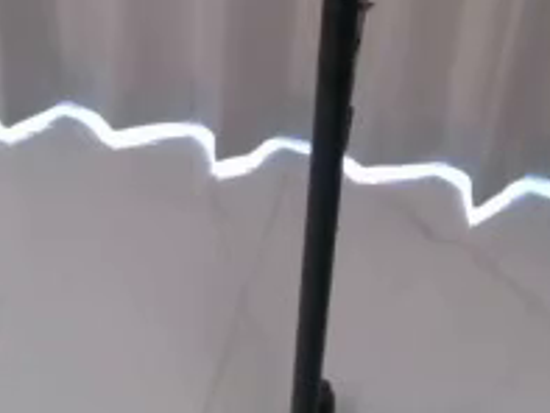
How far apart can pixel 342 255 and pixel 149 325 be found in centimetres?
30.3

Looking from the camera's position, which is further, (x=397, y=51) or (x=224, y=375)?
(x=397, y=51)

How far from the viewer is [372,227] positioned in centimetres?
138.5

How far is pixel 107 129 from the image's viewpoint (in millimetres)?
1539

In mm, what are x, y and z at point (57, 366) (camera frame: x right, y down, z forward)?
(-267, 197, 1116)

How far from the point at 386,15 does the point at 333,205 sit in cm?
77.9

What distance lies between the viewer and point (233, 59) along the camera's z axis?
4.600 feet

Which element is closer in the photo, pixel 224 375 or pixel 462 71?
pixel 224 375

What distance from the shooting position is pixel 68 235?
1316 millimetres

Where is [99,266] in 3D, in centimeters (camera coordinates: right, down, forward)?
(-24.6, 8.4, 127.2)

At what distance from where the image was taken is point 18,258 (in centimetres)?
127.0

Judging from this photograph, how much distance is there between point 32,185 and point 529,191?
794mm

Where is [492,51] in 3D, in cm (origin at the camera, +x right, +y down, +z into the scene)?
(32.3, -23.0, 132.6)

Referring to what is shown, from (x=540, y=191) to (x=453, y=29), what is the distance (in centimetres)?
31.4

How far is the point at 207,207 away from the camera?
1.396 metres

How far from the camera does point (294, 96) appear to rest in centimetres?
146.2

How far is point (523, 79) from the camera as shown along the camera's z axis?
4.435ft

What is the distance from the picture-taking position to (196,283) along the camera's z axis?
4.145 feet

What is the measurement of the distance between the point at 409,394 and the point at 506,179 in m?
0.463

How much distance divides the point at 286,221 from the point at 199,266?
0.165 meters
